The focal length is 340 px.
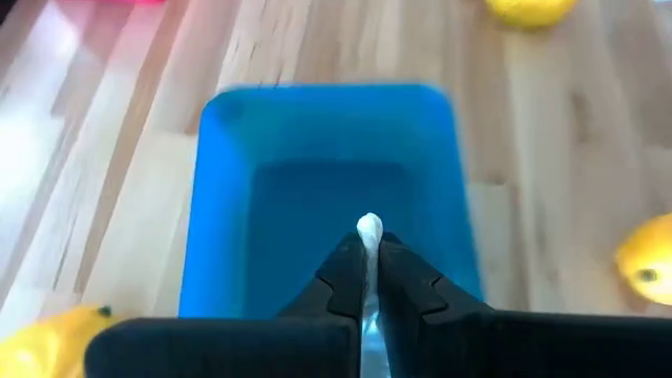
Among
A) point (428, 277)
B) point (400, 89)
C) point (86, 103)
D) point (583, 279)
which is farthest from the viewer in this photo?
point (86, 103)

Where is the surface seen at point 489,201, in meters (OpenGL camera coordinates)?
(0.100, -0.006, -0.224)

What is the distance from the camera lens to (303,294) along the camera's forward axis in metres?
0.066

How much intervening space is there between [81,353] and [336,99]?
176 millimetres

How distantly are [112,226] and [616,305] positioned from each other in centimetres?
31.4

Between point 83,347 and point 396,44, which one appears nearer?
point 83,347

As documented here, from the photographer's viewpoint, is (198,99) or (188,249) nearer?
(188,249)

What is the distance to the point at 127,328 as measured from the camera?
0.035 m

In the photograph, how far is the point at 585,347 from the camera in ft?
0.118

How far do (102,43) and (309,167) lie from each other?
0.198 m

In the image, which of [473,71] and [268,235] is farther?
[473,71]

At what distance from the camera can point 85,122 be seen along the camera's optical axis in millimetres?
240

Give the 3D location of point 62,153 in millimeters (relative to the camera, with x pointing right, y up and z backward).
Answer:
(-190, 26, -231)

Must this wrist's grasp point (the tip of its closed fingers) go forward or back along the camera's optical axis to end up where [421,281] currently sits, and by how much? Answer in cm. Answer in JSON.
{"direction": "back", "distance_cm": 3.7}

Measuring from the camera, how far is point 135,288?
201 millimetres

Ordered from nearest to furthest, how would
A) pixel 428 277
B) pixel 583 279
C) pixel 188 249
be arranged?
1. pixel 428 277
2. pixel 188 249
3. pixel 583 279

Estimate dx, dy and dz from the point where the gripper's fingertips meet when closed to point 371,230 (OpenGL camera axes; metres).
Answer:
(0.000, 0.007, 0.006)

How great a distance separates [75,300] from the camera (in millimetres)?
198

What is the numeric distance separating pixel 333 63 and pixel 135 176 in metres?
0.163

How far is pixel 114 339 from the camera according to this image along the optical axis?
0.035 m

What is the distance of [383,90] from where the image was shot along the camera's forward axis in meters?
0.181

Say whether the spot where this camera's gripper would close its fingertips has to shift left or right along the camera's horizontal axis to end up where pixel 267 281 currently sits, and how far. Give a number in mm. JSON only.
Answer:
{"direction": "left", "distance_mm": 52}

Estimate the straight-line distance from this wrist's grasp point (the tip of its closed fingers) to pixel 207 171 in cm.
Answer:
9.7

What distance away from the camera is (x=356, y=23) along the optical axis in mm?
278

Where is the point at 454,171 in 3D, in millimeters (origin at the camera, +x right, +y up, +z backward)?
(58, 10, -170)

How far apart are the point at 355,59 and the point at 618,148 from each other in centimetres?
20.2

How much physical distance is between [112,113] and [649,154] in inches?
15.13
